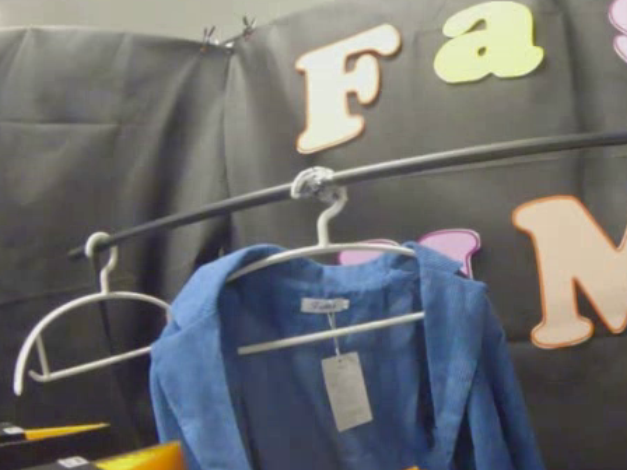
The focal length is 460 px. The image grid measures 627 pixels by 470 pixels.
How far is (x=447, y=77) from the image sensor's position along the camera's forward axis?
89.3 centimetres

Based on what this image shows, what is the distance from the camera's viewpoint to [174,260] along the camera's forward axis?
3.222 ft

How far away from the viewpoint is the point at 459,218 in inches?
32.08

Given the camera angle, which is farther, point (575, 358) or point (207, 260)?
point (207, 260)

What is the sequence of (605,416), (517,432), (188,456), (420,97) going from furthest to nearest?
(420,97) > (605,416) > (517,432) > (188,456)

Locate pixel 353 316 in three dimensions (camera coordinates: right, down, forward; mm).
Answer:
(43, 102, 493)

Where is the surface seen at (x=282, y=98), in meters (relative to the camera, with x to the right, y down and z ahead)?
(-0.117, -0.402, 1.165)

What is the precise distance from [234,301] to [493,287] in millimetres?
525

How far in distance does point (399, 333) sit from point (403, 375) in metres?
0.058

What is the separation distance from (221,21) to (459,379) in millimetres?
1585

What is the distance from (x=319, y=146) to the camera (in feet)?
3.451

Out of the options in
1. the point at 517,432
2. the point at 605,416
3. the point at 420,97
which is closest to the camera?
the point at 517,432

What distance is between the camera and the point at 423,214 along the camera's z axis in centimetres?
86.2

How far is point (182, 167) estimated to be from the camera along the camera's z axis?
112.1 centimetres

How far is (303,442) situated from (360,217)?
59.6 centimetres

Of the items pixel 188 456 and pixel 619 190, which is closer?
pixel 188 456

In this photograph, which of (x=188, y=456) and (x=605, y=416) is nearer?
(x=188, y=456)

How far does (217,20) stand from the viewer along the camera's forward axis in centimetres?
148.4

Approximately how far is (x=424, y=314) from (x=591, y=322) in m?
0.406

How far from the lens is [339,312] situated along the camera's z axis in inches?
19.25

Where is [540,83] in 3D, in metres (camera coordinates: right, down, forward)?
(0.411, -0.360, 0.765)

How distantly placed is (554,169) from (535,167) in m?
0.038

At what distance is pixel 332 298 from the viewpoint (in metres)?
0.492
